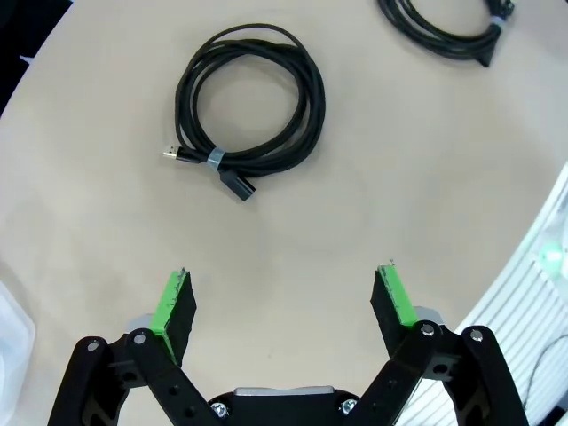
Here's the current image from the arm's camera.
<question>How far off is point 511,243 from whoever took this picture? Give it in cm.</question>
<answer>28.9 centimetres.</answer>
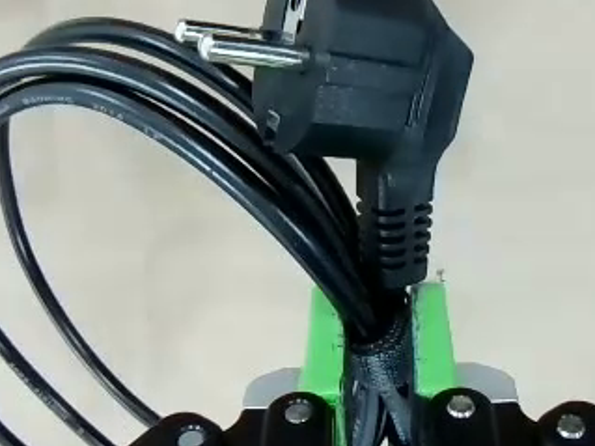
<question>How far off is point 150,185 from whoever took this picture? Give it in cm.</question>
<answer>33.0 centimetres.</answer>
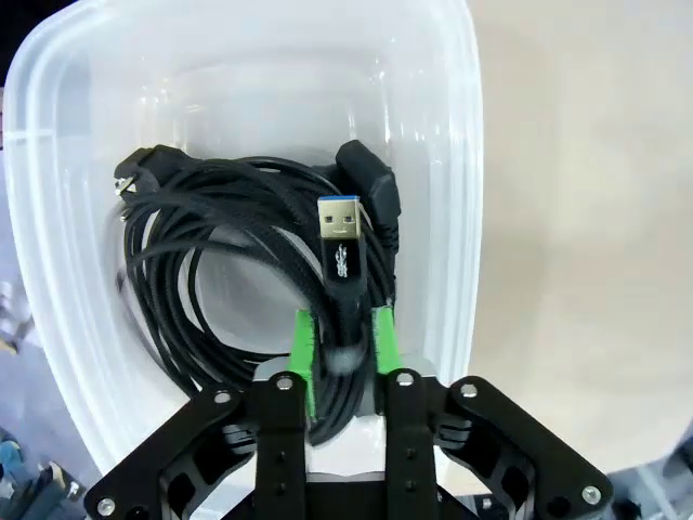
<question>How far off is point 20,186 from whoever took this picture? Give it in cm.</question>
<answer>14.2 centimetres.</answer>
